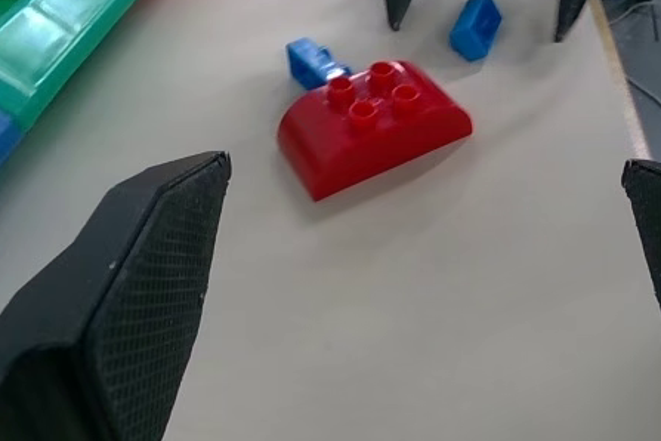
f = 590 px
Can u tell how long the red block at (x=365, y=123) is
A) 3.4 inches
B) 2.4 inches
B

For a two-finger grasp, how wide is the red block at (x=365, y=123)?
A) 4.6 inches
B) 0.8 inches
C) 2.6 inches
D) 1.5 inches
D

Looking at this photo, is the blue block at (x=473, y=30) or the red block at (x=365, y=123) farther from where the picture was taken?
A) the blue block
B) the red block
A

